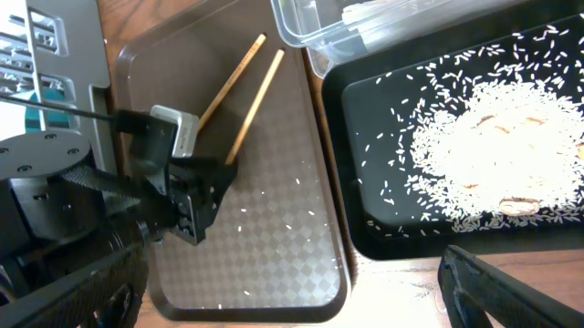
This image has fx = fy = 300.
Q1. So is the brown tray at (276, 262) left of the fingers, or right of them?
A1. left

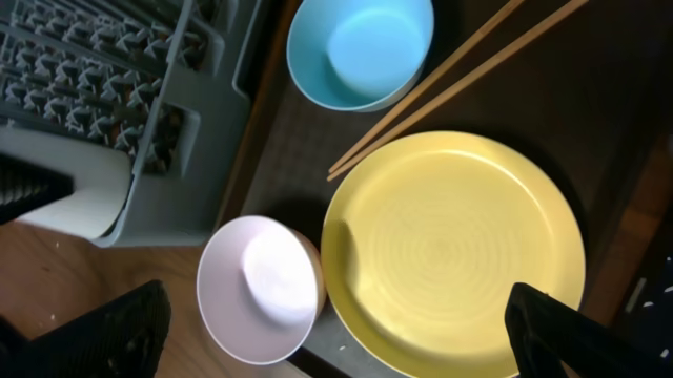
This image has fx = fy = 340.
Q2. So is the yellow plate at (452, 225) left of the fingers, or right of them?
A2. right

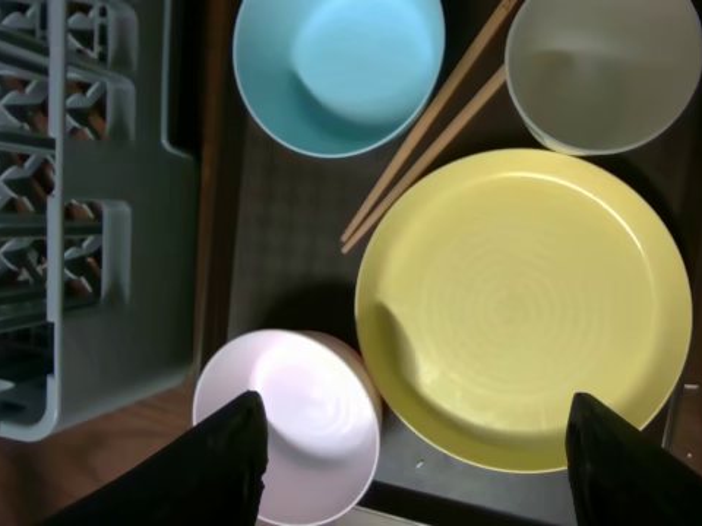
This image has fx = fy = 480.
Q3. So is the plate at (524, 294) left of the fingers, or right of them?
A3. right

